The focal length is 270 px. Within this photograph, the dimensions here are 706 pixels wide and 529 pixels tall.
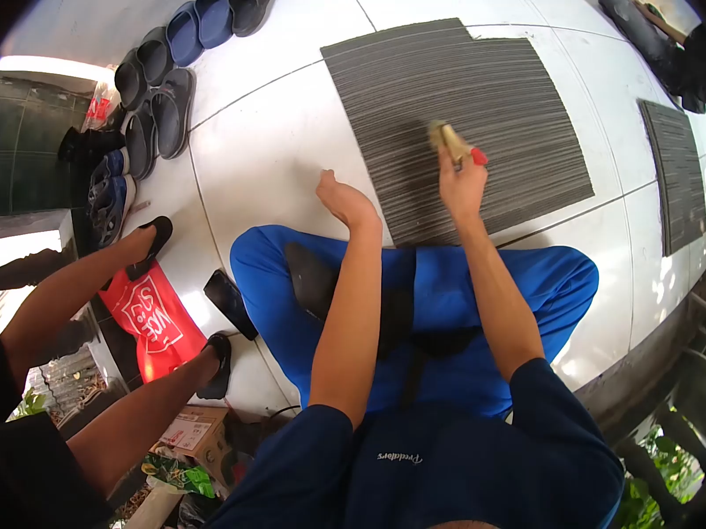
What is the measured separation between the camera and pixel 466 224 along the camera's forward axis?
37.4 cm

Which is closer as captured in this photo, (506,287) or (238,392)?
(506,287)

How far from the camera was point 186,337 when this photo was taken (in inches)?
23.23

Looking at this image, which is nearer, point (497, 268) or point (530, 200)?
point (497, 268)

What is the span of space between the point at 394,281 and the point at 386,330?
8.4 centimetres

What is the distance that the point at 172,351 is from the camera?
0.607 m

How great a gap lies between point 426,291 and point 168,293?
618 mm

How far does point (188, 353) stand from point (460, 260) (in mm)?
698

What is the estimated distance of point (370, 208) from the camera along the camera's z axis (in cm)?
36.2

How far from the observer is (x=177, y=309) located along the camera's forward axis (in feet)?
1.909

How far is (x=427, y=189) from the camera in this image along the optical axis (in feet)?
1.558

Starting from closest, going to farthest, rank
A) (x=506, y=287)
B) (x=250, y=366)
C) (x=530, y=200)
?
1. (x=506, y=287)
2. (x=530, y=200)
3. (x=250, y=366)

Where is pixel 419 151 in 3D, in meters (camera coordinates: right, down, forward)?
(0.123, -0.212, 0.464)

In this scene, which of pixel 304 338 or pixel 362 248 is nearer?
pixel 362 248

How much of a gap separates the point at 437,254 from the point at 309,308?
0.238m

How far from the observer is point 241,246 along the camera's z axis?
406mm

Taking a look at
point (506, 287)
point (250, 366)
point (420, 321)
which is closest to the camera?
point (506, 287)

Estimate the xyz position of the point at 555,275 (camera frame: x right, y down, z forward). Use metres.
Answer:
(0.343, 0.020, 0.364)

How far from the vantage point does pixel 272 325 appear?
0.424 m

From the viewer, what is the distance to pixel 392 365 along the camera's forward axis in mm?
422

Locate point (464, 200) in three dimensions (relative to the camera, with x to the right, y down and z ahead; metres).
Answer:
(0.165, -0.095, 0.369)

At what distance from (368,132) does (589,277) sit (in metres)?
0.497

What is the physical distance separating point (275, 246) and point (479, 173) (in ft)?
1.089
